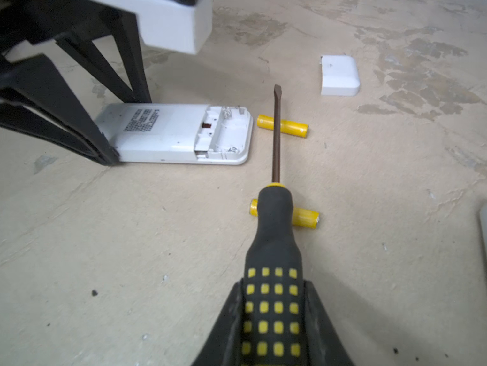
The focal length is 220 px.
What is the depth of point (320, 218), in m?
0.140
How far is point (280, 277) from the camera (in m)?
0.078
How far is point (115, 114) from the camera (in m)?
0.173
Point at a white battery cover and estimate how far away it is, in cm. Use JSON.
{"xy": [339, 75], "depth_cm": 20.6}
